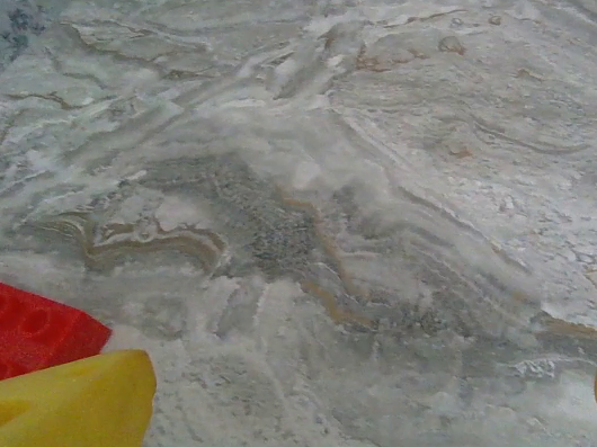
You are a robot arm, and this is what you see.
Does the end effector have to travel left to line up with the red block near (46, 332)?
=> yes
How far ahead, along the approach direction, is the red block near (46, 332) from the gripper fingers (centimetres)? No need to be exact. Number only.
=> 3
